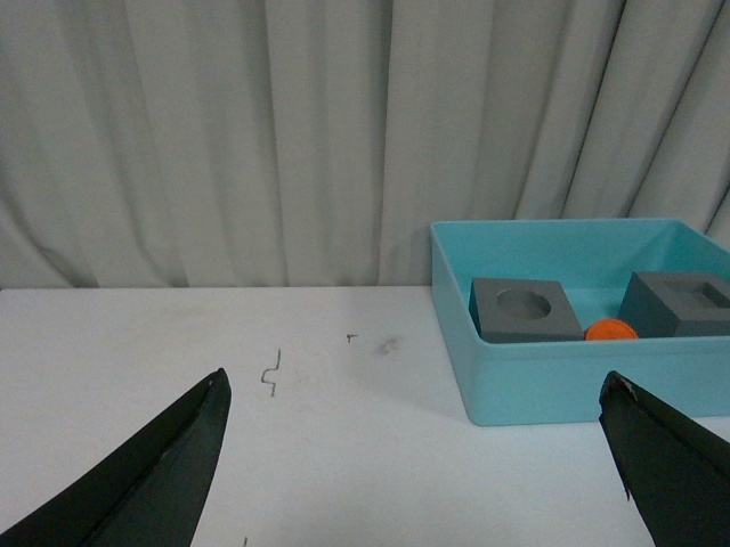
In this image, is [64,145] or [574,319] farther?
[64,145]

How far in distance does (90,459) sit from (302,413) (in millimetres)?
185

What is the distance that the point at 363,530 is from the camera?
33.5 centimetres

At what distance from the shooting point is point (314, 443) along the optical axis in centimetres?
40.1

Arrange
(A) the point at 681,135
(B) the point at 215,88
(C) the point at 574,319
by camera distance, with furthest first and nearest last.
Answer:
(A) the point at 681,135, (B) the point at 215,88, (C) the point at 574,319

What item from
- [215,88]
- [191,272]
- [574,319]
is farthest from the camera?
[191,272]

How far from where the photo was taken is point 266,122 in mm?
495

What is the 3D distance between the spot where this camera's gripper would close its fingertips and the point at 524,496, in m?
0.318

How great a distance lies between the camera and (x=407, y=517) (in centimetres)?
34.3

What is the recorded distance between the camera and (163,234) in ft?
1.883

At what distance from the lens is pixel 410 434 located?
40.9 cm

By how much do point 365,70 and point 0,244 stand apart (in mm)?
508

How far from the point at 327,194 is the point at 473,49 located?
217 mm

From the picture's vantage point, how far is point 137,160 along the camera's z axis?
0.518m

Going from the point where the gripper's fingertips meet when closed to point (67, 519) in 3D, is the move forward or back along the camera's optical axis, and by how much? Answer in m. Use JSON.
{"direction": "back", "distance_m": 0.041}

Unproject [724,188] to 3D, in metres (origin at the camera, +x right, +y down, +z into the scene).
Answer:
(0.446, -0.114, 0.559)

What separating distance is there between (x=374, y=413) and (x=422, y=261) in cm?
23.2

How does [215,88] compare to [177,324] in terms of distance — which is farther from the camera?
[177,324]

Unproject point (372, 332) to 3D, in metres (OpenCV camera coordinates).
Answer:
(0.009, 0.061, 0.535)

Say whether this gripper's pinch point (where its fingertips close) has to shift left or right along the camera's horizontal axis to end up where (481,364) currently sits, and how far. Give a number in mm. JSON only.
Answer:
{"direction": "right", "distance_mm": 86}

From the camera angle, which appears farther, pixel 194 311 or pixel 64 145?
pixel 194 311

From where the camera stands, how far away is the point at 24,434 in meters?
0.412

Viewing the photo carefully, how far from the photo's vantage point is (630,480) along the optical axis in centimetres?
9.0

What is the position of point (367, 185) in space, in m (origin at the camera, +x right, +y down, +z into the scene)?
(0.004, -0.111, 0.533)

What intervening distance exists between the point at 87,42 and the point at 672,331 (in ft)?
2.075

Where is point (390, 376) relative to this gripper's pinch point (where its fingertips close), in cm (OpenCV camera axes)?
(1.8, 7.9, 37.0)

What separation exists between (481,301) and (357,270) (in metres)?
0.213
